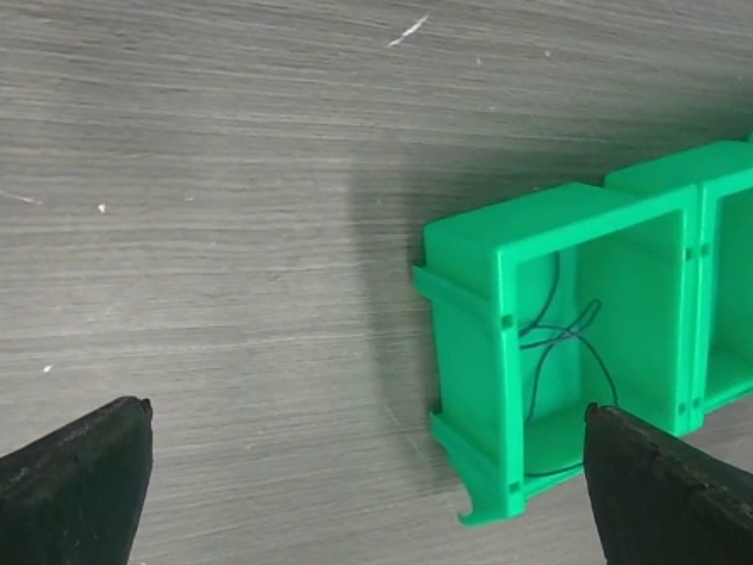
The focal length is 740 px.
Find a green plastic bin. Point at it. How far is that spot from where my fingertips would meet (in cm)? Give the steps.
Where the fingertips would meet: at (365, 408), depth ≈ 14.9 cm
Green plastic bin: at (565, 282), depth ≈ 43.0 cm
Forward = object depth - fingertip depth = 43.0 - 14.9 = 28.1 cm
Right of the fingertips ≈ 11.3 cm
Down from the fingertips ≈ -4.0 cm
Total distance = √(forward² + right² + down²) = √(28.1² + 11.3² + (-4.0)²) = 30.5 cm
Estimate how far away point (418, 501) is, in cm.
43.5
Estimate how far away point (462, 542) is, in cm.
46.3
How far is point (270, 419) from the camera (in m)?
0.371
